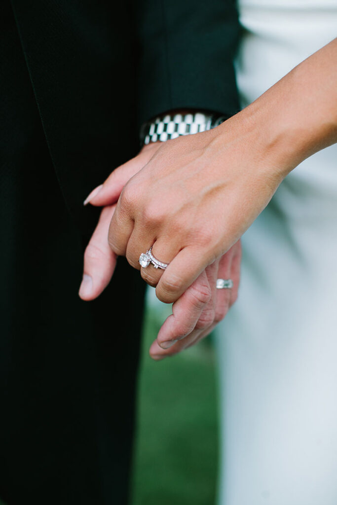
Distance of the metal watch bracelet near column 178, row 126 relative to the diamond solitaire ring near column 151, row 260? About 11.0 centimeters.
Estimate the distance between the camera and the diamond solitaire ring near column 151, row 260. About 42.0 centimeters.
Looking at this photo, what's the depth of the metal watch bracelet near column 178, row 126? About 46.9 centimeters.
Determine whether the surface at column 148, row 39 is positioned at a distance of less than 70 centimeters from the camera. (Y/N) Y.
